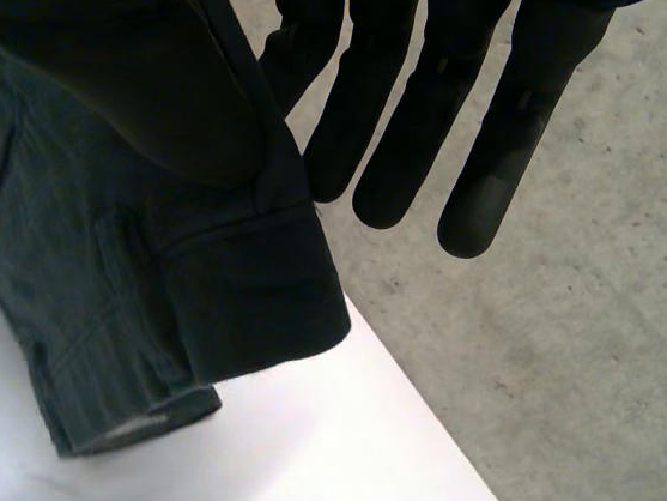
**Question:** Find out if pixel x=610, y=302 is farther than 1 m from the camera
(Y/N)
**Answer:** N

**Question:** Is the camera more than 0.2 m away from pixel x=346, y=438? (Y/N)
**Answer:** Y

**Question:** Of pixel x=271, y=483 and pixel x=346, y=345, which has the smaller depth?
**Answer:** pixel x=271, y=483

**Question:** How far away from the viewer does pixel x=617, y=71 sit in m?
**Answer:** 0.564

